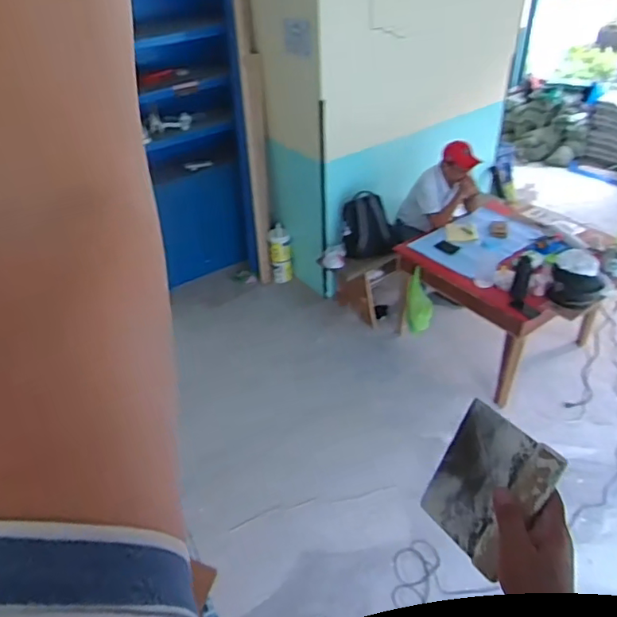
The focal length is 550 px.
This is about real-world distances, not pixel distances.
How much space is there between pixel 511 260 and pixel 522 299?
202 mm

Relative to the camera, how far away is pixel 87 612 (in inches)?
6.41

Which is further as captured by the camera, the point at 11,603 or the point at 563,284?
the point at 563,284

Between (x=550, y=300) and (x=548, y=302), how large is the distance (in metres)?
0.02

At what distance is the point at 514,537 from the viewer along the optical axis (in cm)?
51.6

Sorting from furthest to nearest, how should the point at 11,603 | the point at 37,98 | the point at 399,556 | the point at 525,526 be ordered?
1. the point at 399,556
2. the point at 525,526
3. the point at 37,98
4. the point at 11,603

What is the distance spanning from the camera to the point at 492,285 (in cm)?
283.2

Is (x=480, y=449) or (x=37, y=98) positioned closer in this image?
(x=37, y=98)

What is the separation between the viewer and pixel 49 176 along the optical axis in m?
0.18

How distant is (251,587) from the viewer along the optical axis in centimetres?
263.3

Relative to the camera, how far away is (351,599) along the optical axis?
2.47m

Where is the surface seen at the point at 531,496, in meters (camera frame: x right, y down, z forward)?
(0.213, 0.180, 0.522)

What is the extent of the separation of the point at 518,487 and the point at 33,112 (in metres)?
0.52

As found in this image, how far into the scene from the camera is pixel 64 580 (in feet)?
0.53

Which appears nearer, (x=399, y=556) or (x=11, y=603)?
(x=11, y=603)

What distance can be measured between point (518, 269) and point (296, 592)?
1.88 m

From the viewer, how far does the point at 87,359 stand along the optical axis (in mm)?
198

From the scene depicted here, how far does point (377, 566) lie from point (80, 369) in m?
2.60

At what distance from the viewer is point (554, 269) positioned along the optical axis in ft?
8.82

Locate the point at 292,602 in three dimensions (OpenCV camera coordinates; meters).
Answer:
(-0.073, 1.375, 2.553)

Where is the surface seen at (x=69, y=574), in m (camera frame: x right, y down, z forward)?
(-0.071, 0.079, 0.163)

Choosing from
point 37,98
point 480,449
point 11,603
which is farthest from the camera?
point 480,449

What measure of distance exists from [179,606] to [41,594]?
0.160ft
